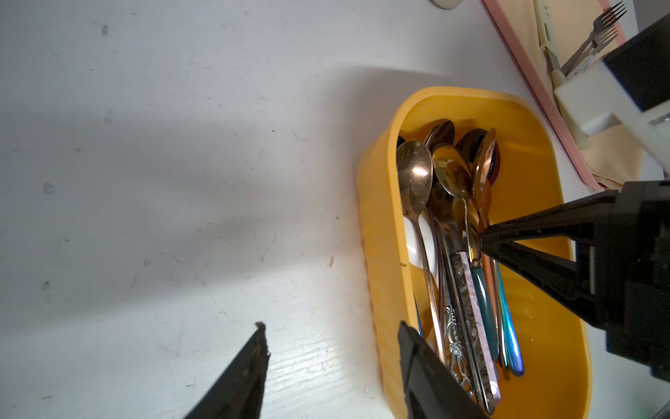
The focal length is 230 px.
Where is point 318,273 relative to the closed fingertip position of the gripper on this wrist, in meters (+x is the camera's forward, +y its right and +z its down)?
(0.081, -0.011, -0.002)

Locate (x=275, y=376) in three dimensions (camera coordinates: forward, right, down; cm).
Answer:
(15.9, -3.9, 10.8)

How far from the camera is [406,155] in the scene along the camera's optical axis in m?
0.171

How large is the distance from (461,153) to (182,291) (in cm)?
23.0

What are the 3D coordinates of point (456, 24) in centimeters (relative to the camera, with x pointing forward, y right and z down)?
(25.8, 13.6, -18.6)

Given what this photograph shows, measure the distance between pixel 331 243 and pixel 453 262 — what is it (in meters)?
0.101

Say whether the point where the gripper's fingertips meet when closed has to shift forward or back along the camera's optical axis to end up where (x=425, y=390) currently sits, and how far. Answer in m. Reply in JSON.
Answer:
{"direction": "back", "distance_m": 0.023}

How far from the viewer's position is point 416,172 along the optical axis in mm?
175

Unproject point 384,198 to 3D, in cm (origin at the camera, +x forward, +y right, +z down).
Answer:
(13.8, 3.0, -0.4)

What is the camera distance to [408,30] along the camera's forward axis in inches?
9.11

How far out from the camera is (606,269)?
0.400ft

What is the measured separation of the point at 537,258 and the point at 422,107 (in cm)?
12.0

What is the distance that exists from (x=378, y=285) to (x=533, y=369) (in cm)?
17.1

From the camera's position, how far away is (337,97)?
195 millimetres

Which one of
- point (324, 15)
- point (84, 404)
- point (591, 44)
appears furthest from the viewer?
point (591, 44)

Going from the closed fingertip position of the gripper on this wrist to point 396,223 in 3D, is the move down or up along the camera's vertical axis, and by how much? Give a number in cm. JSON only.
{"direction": "up", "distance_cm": 4.1}

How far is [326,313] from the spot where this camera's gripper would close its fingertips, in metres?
0.084

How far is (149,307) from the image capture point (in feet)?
0.449

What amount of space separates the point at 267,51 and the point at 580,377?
13.20 inches

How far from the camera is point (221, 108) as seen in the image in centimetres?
16.1

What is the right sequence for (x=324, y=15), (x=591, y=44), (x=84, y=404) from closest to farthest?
(x=84, y=404) < (x=324, y=15) < (x=591, y=44)

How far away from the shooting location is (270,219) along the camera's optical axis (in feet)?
0.547

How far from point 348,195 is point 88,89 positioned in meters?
0.172

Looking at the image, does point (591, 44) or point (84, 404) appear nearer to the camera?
point (84, 404)

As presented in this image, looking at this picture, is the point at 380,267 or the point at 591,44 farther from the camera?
the point at 591,44

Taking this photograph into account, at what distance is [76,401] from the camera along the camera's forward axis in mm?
122

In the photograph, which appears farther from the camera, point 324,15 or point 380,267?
point 324,15
